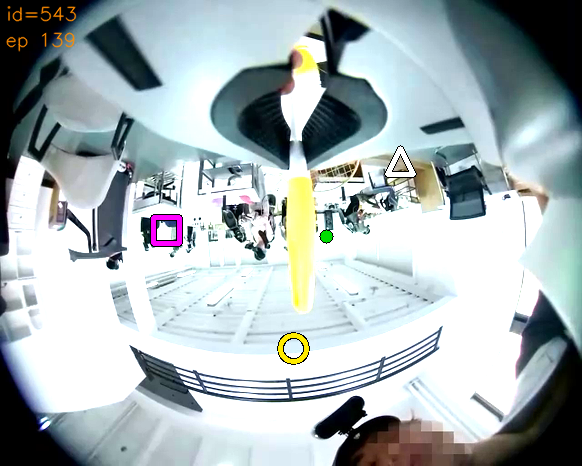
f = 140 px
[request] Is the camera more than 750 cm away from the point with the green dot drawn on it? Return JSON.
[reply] {"result": false}
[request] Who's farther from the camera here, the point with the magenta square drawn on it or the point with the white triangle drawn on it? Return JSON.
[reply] {"result": "point with the magenta square drawn on it"}
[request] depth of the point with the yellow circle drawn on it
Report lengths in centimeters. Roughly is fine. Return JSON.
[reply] {"result_cm": 138}
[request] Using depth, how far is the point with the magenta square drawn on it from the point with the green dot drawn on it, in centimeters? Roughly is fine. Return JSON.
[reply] {"result_cm": 668}
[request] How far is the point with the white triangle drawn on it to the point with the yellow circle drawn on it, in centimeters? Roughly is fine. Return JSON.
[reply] {"result_cm": 346}
